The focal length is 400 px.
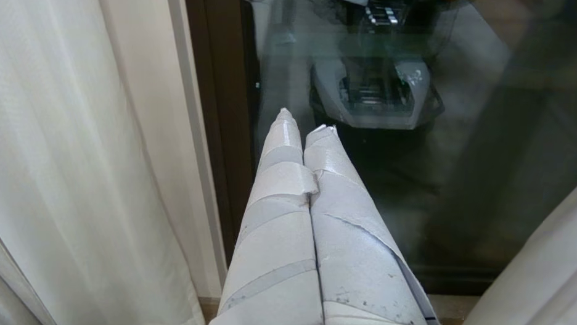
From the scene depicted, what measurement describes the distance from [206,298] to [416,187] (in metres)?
0.702

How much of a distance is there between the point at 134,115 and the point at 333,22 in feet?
1.403

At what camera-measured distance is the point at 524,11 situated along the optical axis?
0.753 meters

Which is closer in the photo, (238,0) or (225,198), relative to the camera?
(238,0)

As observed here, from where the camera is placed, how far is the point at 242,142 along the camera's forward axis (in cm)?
93.5

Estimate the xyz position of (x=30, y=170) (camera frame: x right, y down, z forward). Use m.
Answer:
(-0.446, 0.014, 0.666)

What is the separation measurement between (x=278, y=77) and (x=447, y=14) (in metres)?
0.342

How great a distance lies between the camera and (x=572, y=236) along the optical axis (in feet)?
2.888

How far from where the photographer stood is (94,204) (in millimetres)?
789

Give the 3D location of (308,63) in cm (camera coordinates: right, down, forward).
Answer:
(4.1, -20.4, 83.4)

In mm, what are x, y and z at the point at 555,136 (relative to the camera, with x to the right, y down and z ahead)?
(604, -58, 932)

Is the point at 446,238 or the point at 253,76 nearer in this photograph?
the point at 253,76

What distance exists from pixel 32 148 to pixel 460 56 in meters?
0.813

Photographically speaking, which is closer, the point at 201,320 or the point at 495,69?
the point at 495,69

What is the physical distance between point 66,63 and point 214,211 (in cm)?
54.5

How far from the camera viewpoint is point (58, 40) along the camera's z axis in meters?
0.573

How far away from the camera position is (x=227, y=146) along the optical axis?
0.944 m

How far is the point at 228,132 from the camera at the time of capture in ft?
3.010

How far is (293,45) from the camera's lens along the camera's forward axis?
807 millimetres

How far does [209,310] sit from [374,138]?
0.738 meters

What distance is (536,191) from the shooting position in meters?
1.047
